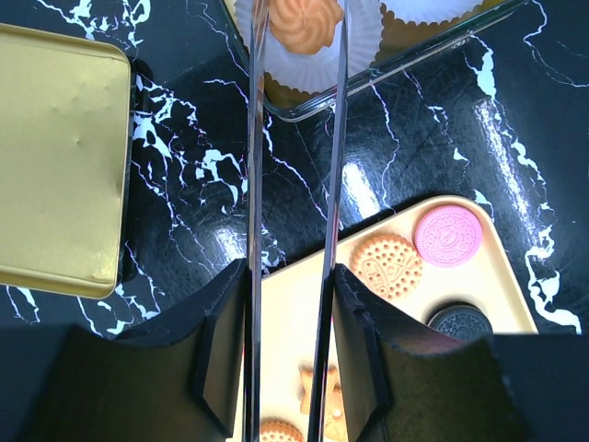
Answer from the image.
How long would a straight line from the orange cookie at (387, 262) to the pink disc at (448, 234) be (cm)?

4.5cm

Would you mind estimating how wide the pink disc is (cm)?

4.5cm

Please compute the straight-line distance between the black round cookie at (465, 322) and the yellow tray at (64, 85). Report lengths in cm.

32.2cm

